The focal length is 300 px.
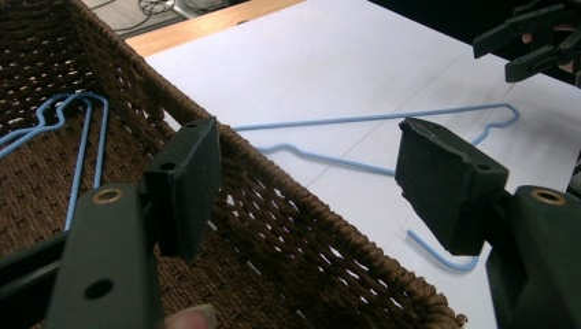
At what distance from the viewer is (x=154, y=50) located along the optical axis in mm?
455

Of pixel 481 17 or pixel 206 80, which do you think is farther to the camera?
pixel 481 17

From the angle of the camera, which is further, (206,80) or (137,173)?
(206,80)

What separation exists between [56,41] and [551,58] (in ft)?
1.567

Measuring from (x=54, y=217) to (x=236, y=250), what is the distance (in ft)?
0.502

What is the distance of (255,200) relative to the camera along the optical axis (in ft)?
0.606

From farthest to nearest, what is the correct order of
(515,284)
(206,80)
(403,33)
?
(403,33) → (206,80) → (515,284)

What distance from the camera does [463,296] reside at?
238mm

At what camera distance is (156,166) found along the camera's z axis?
77 millimetres

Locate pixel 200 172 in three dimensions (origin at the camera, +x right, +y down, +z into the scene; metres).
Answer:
(-0.028, 0.002, 0.091)

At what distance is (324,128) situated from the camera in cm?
35.0

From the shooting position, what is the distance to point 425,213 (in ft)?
0.323

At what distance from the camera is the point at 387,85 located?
0.421m

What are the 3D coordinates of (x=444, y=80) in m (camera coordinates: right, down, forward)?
(0.232, -0.127, 0.446)

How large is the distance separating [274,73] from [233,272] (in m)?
0.279

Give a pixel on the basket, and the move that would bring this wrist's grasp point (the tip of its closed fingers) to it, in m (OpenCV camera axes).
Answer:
(288, 211), offset (-0.006, 0.030, 0.055)

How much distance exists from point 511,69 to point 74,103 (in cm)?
45.5

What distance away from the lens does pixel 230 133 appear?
174mm
